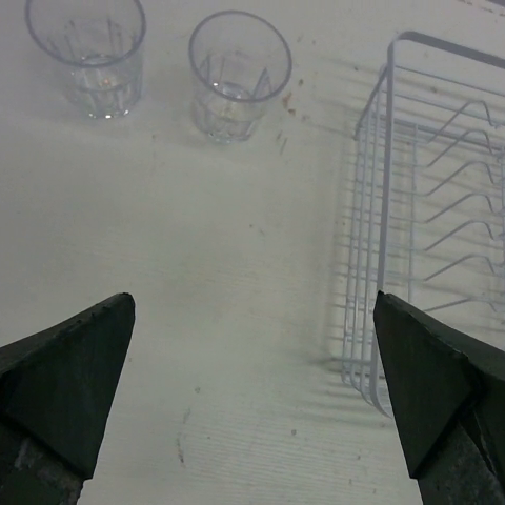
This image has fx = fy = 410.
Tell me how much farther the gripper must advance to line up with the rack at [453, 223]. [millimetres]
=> 238mm
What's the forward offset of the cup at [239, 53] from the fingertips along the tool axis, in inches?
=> 12.1in
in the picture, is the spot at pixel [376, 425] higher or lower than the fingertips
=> Lower
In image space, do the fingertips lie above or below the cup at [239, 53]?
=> Below
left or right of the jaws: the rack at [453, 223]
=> Right
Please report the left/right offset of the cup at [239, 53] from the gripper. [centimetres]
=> Left: 2.0cm
